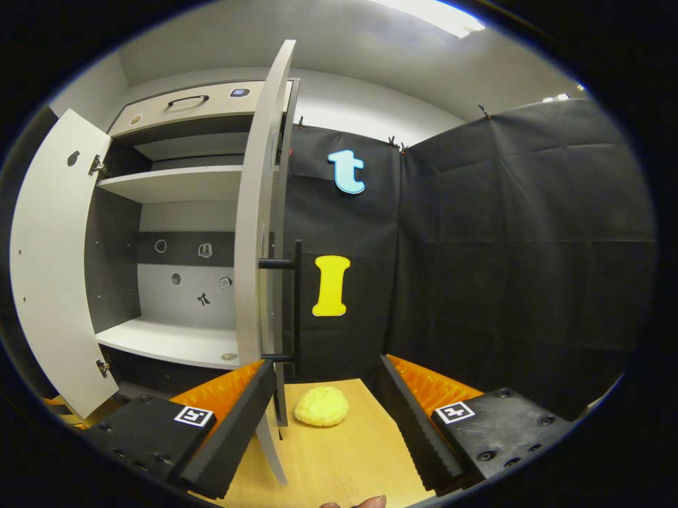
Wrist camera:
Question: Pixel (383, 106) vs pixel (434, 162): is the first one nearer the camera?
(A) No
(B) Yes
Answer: (A) No

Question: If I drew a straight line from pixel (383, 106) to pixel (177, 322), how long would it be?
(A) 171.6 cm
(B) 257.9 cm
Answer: (B) 257.9 cm

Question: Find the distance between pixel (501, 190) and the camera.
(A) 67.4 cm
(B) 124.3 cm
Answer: (A) 67.4 cm

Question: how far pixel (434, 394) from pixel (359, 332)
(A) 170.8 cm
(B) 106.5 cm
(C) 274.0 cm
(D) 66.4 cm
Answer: (B) 106.5 cm

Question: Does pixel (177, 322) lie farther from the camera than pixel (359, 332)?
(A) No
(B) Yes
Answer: (A) No

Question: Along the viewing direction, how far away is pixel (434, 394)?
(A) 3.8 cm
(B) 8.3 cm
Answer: (B) 8.3 cm

